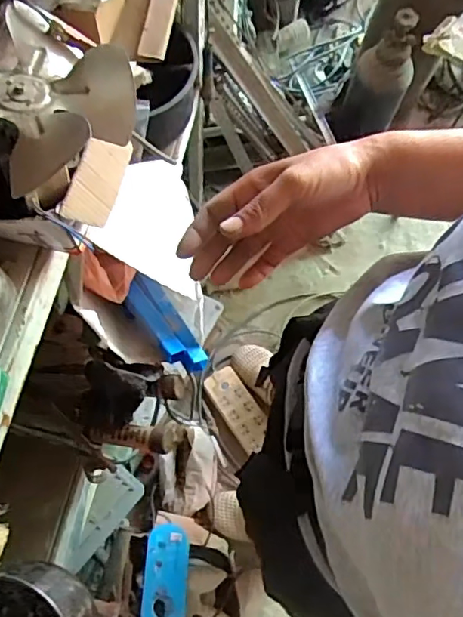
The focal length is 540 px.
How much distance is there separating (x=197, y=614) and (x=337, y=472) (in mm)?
831

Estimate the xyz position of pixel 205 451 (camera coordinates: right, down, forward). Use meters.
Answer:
(-0.059, 0.320, 1.203)

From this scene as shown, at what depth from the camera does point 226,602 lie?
39.36 inches

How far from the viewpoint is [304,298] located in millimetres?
1436

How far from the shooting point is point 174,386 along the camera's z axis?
0.64 meters

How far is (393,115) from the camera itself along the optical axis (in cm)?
164.1

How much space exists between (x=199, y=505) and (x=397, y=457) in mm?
1009

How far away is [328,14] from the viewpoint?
5.627ft

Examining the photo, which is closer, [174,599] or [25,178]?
[25,178]

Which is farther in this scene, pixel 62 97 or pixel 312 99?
pixel 312 99

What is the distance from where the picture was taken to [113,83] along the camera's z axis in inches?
15.90

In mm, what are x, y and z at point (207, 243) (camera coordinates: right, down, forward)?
(-20, -51, 427)

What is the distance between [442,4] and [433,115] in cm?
52.4

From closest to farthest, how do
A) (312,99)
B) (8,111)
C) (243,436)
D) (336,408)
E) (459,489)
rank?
(459,489)
(336,408)
(8,111)
(243,436)
(312,99)

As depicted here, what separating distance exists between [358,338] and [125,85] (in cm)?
25.3

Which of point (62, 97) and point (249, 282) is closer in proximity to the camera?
point (62, 97)

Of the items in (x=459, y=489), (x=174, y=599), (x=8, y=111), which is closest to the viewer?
(x=459, y=489)

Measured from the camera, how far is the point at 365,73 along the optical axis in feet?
4.34

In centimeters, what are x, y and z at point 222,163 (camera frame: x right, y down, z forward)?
(-2.8, -41.8, 156.8)

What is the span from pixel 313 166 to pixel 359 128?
134.3 centimetres

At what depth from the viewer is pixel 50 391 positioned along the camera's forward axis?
2.403ft

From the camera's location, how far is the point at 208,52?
1041 millimetres

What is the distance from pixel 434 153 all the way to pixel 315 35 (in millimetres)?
1490
